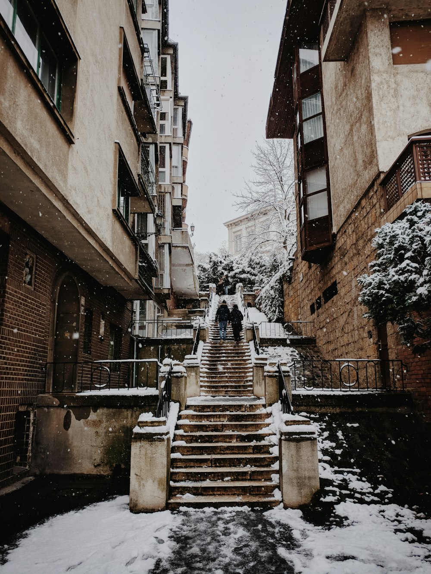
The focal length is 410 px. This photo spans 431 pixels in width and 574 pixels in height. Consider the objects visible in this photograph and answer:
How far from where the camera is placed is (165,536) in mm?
5559

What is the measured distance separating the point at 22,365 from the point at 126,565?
4907mm

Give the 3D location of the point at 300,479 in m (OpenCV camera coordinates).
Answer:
(1.37, 3.12, 6.66)

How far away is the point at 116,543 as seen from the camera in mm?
5324

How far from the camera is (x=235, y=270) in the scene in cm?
3816

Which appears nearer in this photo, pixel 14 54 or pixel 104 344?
pixel 14 54

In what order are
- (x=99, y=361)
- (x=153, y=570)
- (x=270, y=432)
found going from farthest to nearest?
(x=99, y=361) > (x=270, y=432) > (x=153, y=570)

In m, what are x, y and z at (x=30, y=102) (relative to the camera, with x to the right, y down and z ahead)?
(-2.76, -2.77, 6.18)

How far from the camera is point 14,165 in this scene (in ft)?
19.3

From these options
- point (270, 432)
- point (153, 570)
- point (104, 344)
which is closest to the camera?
point (153, 570)

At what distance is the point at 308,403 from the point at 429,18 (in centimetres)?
1146

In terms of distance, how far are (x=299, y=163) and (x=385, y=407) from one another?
40.2 feet

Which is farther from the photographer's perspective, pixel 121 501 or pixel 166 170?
pixel 166 170

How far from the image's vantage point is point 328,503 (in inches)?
264

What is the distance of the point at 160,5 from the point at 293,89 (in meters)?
7.75

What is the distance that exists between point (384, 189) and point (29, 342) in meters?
9.29

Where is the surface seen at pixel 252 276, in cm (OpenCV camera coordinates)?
(338, -95, 3791)

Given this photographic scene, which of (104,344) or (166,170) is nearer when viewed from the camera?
(104,344)

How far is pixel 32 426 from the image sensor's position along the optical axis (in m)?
8.78

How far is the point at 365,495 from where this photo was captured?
274 inches

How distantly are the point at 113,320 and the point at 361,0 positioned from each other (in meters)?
12.5

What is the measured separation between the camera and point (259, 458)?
298 inches

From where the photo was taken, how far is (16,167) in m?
5.91
